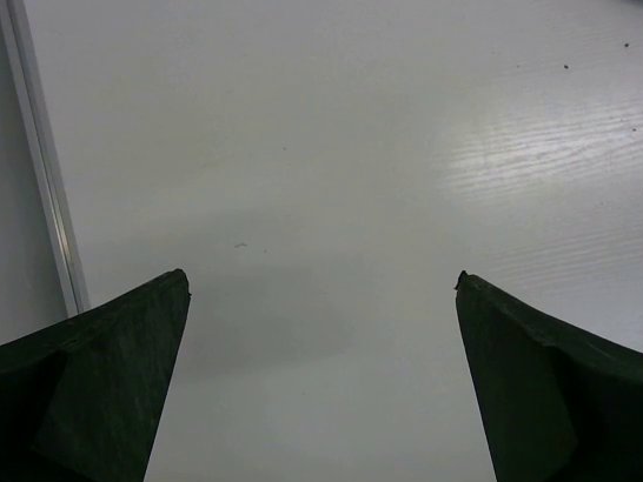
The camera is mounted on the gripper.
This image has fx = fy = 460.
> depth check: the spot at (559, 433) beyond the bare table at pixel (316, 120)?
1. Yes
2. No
2
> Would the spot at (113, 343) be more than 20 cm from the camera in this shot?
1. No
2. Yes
1
